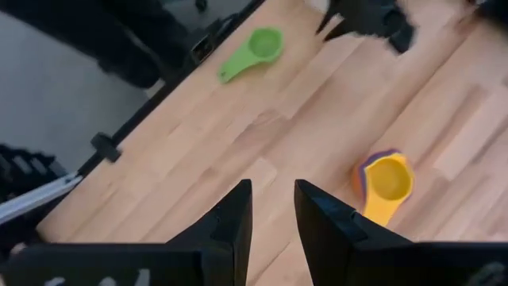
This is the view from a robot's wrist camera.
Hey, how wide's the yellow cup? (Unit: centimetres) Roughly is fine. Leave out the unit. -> 7
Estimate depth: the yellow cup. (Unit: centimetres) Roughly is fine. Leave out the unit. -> 39
